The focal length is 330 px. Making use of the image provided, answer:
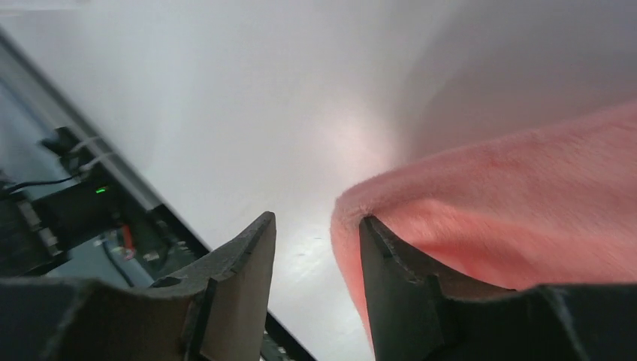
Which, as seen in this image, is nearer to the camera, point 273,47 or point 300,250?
point 273,47

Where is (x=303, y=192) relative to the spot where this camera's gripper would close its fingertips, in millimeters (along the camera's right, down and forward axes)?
(-10, -8, 76)

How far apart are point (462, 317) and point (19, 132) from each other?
1.956 ft

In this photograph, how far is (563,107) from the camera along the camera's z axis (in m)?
0.131

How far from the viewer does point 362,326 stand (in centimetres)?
25.7

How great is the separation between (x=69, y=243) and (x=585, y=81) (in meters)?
0.430

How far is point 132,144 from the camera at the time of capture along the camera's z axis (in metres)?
0.318

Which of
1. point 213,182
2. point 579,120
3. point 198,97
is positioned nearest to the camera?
point 579,120

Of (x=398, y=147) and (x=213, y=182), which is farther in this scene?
(x=213, y=182)

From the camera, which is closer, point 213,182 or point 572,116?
point 572,116

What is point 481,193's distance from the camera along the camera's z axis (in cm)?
15.2

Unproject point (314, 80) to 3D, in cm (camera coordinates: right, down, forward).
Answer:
(-0.4, -5.6, 18.3)

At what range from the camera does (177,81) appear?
242mm

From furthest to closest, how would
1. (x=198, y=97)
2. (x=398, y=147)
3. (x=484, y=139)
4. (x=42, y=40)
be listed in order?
(x=42, y=40)
(x=198, y=97)
(x=398, y=147)
(x=484, y=139)

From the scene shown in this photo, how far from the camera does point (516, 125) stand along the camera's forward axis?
142mm

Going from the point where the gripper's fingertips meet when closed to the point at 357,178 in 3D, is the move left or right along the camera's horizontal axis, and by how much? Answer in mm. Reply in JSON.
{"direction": "right", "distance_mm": 24}

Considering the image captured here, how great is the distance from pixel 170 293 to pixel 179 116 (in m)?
0.231

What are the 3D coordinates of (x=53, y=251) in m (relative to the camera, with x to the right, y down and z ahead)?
(-0.259, 0.068, 0.310)

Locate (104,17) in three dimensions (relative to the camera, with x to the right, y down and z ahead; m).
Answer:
(-0.172, -0.129, 0.253)

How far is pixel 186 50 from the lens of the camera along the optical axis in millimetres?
224

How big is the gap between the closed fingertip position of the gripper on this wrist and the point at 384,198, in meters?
0.036

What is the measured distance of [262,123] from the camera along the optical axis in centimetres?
21.7

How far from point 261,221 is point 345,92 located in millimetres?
89

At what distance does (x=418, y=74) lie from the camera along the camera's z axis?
0.154m

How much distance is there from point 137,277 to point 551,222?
475mm

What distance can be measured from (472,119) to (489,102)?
0.010m

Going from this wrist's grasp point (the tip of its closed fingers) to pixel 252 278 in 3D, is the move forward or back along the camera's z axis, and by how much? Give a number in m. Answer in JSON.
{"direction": "back", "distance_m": 0.053}
